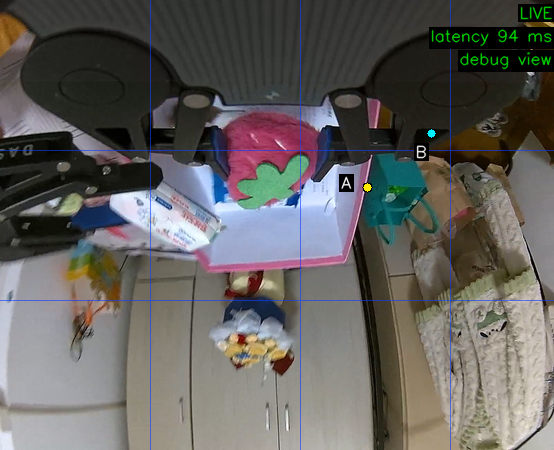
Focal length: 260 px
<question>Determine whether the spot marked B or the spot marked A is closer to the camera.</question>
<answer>The spot marked B.</answer>
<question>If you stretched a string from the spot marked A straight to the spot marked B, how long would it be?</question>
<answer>99.7 cm.</answer>
